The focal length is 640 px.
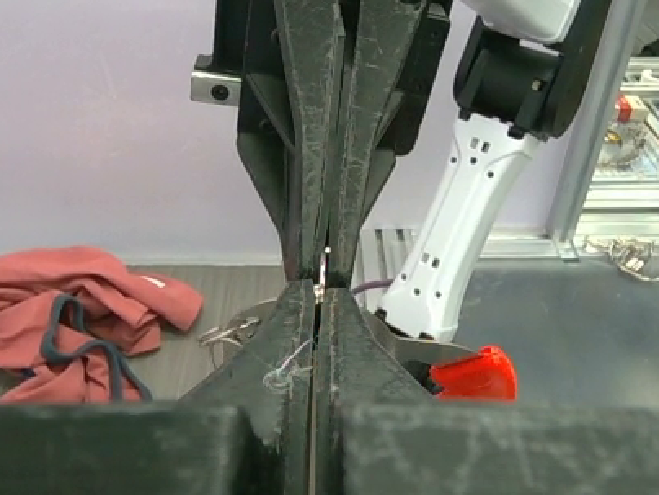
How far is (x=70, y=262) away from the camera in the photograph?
2.391 feet

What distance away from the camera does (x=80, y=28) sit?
0.696 m

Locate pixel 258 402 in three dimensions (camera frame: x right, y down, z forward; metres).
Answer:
(-0.009, 0.020, 0.082)

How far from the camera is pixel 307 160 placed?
0.153 metres

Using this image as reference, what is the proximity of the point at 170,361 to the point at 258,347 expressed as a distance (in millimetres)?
643

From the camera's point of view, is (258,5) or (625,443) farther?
(258,5)

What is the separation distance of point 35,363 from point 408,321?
0.377m

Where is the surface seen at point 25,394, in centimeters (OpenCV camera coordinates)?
(-29.3, 14.1, 61.3)

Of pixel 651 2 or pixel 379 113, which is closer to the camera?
pixel 379 113

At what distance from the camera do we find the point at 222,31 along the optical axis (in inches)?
8.00

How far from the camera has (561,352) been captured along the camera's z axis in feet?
2.412

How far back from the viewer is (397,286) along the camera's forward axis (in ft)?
1.860

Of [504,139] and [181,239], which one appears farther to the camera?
[181,239]

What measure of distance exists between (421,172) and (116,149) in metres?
0.391

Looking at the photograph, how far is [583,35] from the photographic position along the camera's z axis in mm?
472

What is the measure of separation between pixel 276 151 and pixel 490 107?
1.172 ft

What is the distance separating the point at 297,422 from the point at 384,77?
10.4cm

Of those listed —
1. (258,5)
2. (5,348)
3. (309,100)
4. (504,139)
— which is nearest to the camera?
(309,100)

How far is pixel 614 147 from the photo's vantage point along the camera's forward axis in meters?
1.058

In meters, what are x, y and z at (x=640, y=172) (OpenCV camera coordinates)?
(0.492, -0.119, 1.010)

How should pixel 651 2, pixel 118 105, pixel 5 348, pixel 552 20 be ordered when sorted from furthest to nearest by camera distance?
pixel 651 2, pixel 118 105, pixel 5 348, pixel 552 20

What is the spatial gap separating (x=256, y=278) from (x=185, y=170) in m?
0.166

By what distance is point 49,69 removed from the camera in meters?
0.726
